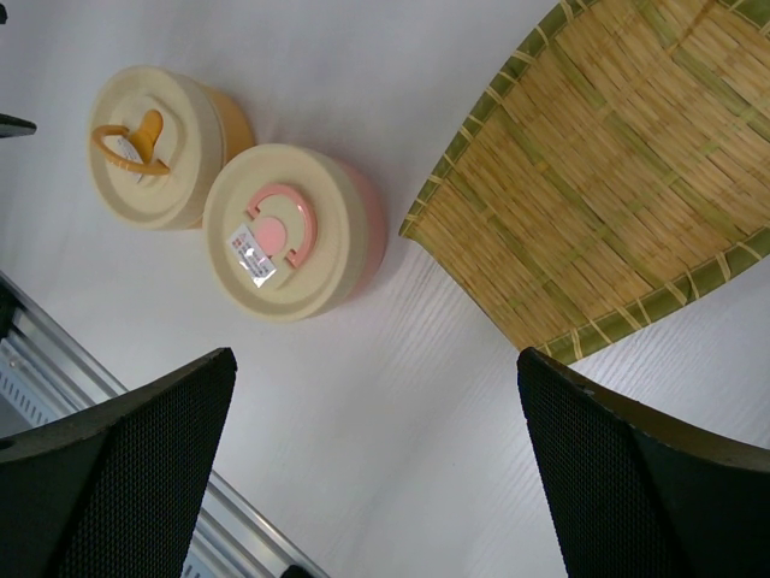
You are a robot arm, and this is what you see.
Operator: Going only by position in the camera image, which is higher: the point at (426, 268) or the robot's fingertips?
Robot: The point at (426, 268).
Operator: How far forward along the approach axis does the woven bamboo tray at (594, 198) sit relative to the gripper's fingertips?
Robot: Approx. 14.3 cm.
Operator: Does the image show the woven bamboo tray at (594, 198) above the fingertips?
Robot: Yes.
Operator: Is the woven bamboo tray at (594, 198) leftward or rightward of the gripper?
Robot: right
